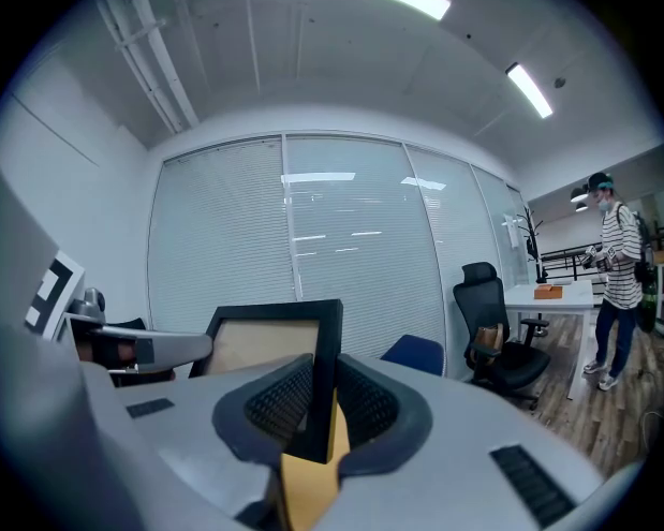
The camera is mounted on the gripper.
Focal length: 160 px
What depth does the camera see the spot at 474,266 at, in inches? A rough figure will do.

That's 41 inches.

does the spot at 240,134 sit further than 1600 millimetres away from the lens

No

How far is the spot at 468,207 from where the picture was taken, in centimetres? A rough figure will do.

Somewhere near 134 centimetres.

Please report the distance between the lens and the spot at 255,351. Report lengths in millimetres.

Its depth is about 120 millimetres.

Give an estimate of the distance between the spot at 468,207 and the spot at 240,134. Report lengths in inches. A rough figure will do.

I get 86 inches.

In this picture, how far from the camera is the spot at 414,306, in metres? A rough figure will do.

About 1.06 metres.

